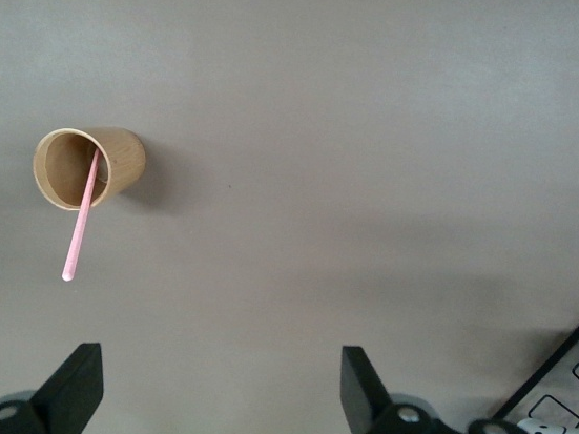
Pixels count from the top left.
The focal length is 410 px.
<question>Which one's closer to my fingers, the tan cup or the pink chopstick?</question>
<answer>the pink chopstick</answer>
